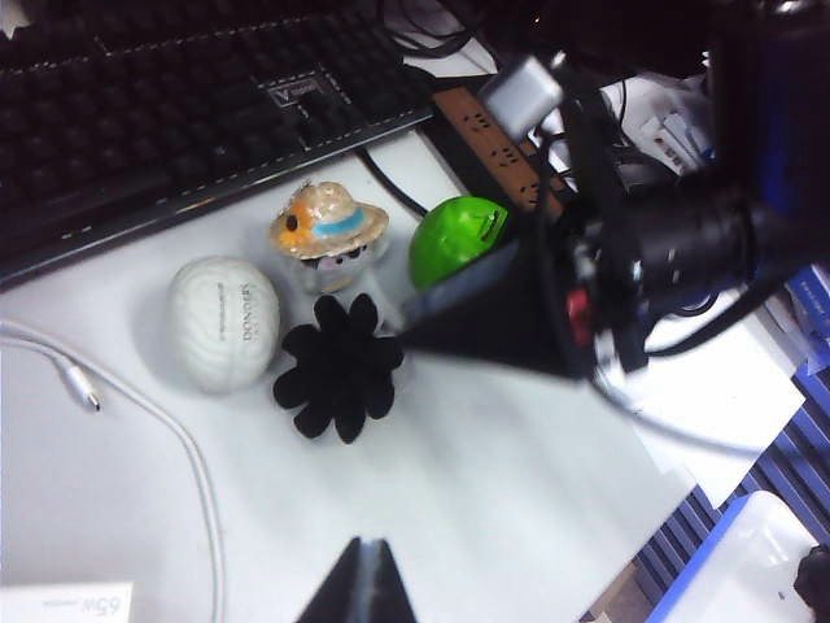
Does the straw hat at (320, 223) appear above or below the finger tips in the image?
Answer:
Above
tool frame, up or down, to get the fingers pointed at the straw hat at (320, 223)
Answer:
Down
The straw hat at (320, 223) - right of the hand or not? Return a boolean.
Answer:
False
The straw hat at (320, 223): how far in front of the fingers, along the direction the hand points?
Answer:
Around 26.6 centimetres
